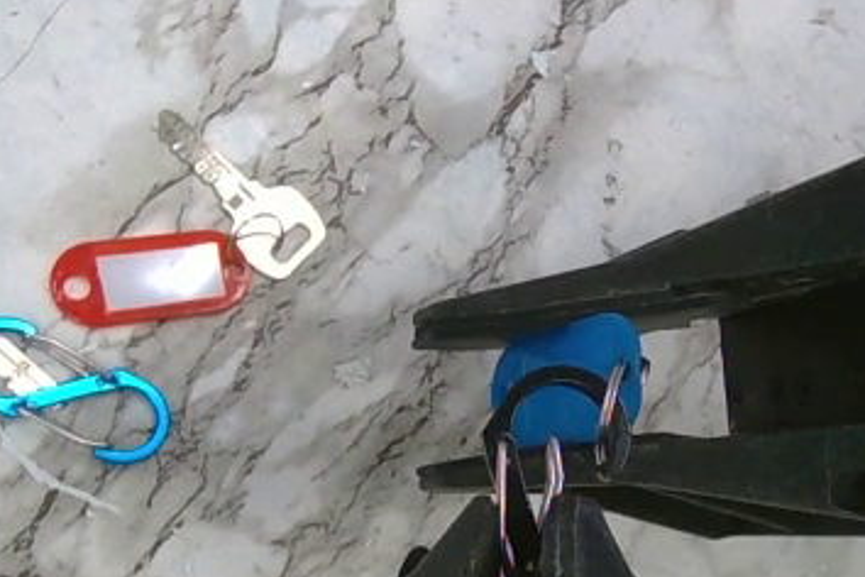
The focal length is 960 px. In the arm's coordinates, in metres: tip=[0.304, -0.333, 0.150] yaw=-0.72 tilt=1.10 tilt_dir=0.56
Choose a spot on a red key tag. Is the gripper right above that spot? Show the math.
Red key tag: at (142, 277)
Spot straight below the gripper: (309, 532)
Offset right in the image ≈ -0.047 m
Offset up in the image ≈ 0.065 m
Image right, in the arm's axes = (cos(yaw), sin(yaw)) = (cos(-0.72), sin(-0.72)) = (0.752, -0.659)
Image up, in the arm's axes = (-sin(yaw), cos(yaw)) = (0.659, 0.752)
Move = offset right · image right + offset up · image up = -0.047 · (0.752, -0.659) + 0.065 · (0.659, 0.752) = (0.007, 0.080) m
New position = tip + move = (0.304, -0.333) + (0.007, 0.080) = (0.311, -0.253) m
Length of the move = √(0.007² + 0.080²) = 0.080 m
Lined up (within 0.02 m)? 0.080 ≥ 0.02, so no
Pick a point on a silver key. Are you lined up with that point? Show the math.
Silver key: at (267, 213)
Spot straight below the gripper: (309, 532)
Offset right in the image ≈ -0.016 m
Offset up in the image ≈ 0.088 m
Image right, in the arm's axes = (cos(yaw), sin(yaw)) = (cos(-0.72), sin(-0.72)) = (0.752, -0.659)
Image up, in the arm's axes = (-sin(yaw), cos(yaw)) = (0.659, 0.752)
Move = offset right · image right + offset up · image up = -0.016 · (0.752, -0.659) + 0.088 · (0.659, 0.752) = (0.046, 0.077) m
New position = tip + move = (0.304, -0.333) + (0.046, 0.077) = (0.350, -0.256) m
Length of the move = √(0.046² + 0.077²) = 0.090 m
Lined up (within 0.02 m)? 0.090 ≥ 0.02, so no
